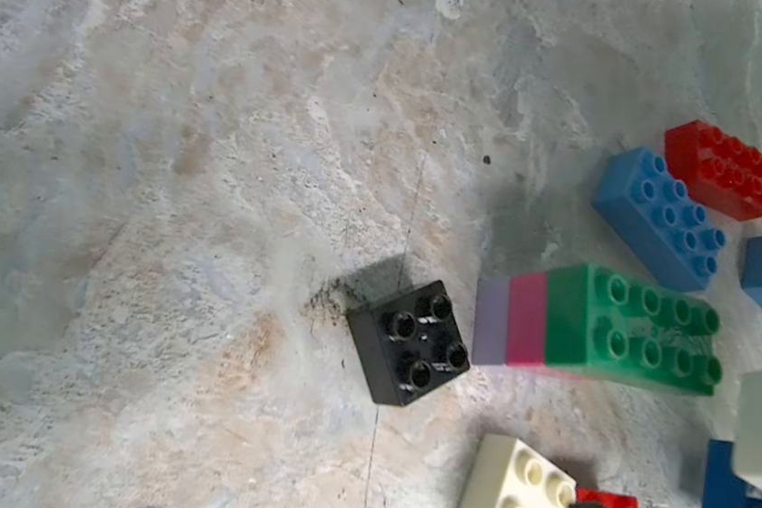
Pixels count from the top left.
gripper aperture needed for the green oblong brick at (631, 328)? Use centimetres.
I'd put it at 3.2 cm.
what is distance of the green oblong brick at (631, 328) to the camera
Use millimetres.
Estimated at 207 mm.
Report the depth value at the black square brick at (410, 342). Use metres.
0.207 m from the camera.
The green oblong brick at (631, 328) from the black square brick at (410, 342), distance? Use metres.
0.075 m
